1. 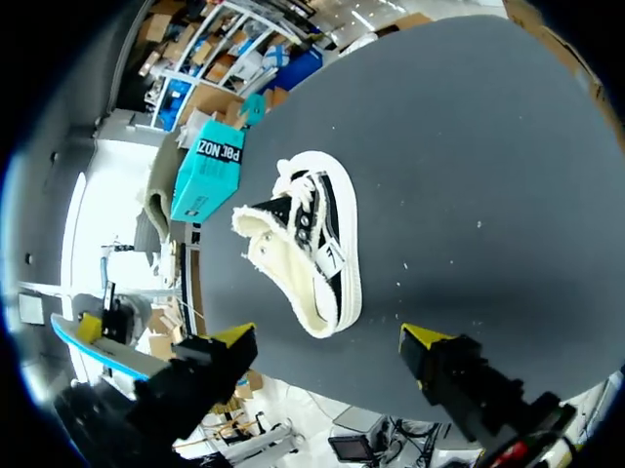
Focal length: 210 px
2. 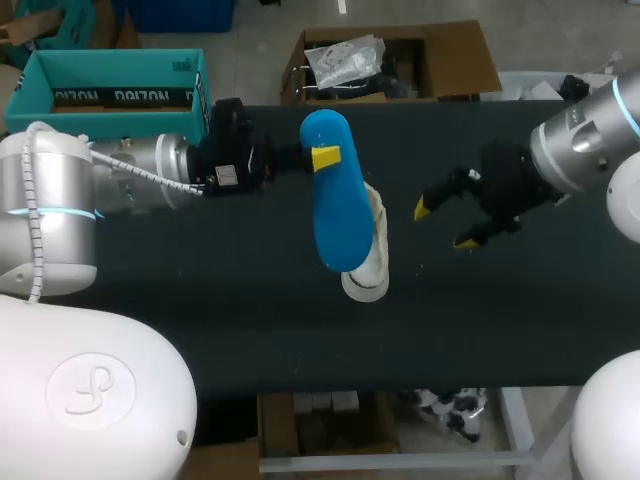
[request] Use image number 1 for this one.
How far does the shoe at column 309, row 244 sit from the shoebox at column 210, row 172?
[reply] Roughly 42.4 centimeters.
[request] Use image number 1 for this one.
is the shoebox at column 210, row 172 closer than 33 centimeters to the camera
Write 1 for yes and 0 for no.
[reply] 0
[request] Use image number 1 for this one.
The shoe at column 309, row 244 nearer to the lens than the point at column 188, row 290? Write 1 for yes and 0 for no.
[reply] 1
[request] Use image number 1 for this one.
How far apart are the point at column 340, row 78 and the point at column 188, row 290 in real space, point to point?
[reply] Roughly 142.3 centimeters.
